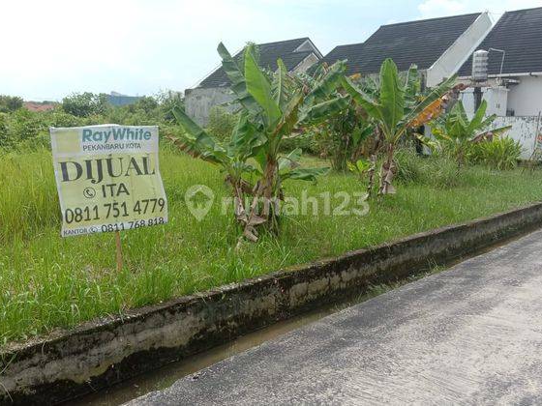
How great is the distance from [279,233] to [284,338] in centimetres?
168

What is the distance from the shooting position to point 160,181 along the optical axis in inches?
172

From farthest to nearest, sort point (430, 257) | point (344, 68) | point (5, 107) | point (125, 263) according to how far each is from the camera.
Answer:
point (5, 107) → point (430, 257) → point (344, 68) → point (125, 263)

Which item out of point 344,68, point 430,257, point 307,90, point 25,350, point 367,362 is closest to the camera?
point 25,350

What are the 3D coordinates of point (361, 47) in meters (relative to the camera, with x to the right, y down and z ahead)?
(4.74, -8.13, 26.87)

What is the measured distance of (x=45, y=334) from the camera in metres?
3.24

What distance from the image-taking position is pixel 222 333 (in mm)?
4212

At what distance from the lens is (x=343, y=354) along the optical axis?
152 inches

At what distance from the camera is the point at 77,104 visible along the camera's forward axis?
30978 millimetres

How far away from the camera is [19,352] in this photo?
3041 mm

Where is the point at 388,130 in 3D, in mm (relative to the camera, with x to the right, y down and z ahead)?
(1832, -1123, 7987)

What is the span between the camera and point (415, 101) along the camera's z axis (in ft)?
29.1

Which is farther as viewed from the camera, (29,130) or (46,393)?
(29,130)

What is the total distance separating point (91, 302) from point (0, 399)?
81cm

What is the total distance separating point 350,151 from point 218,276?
7.59 metres

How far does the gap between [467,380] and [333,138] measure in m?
8.49

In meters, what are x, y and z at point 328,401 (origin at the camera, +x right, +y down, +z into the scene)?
(0.35, 1.22, 3.16)

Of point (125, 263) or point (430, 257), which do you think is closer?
point (125, 263)

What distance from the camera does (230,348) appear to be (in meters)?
4.17

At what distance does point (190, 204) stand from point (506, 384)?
169 inches

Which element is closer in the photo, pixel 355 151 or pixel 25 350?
pixel 25 350

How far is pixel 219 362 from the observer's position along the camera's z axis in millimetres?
3761

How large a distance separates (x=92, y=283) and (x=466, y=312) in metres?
3.28
